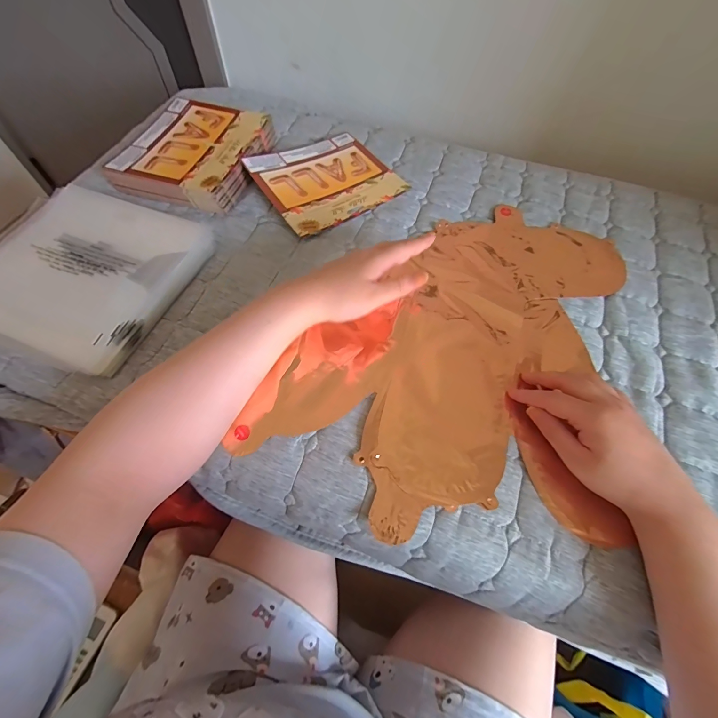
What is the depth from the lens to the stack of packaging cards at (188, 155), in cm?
53.0
